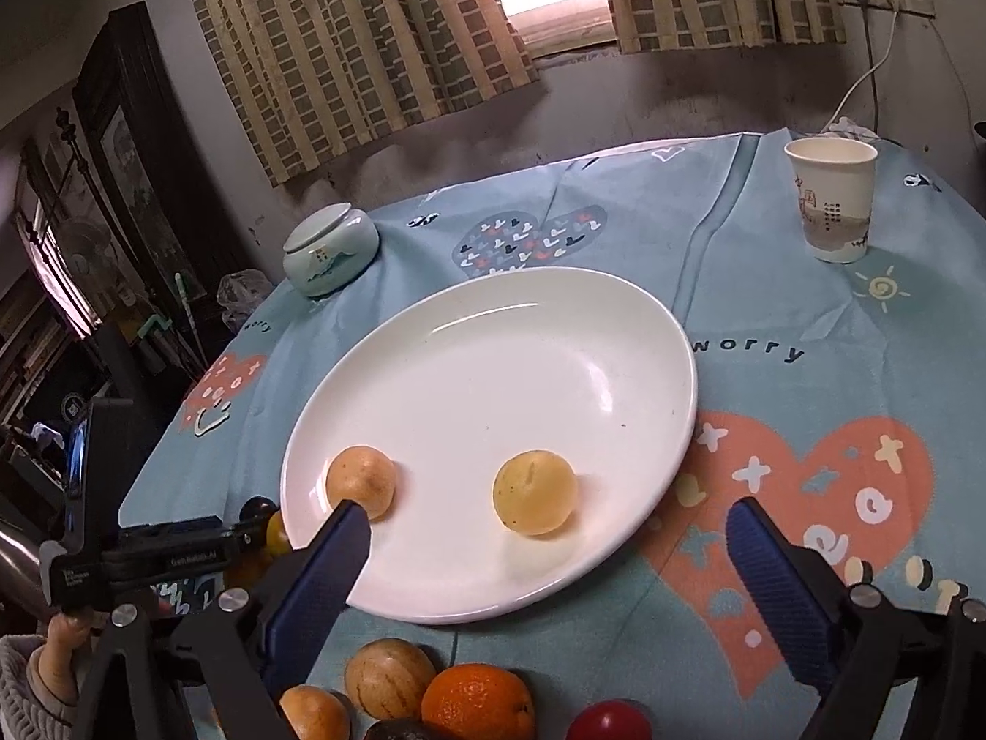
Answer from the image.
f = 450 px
The pale yellow fruit seen at column 534, row 492: how wide? Use a full sentence. -> For the pale yellow fruit seen at column 534, row 492, the width is 38 mm.
Need depth of the small yellow fruit seen at column 388, row 674 from the camera. Use a full sentence. -> The estimated depth of the small yellow fruit seen at column 388, row 674 from the camera is 147 mm.
Find which of the white plate seen at column 566, row 360 and the pale yellow fruit seen at column 534, row 492 lies farther from the camera. Use a full sentence. -> Of the white plate seen at column 566, row 360 and the pale yellow fruit seen at column 534, row 492, the more remote from the camera is the white plate.
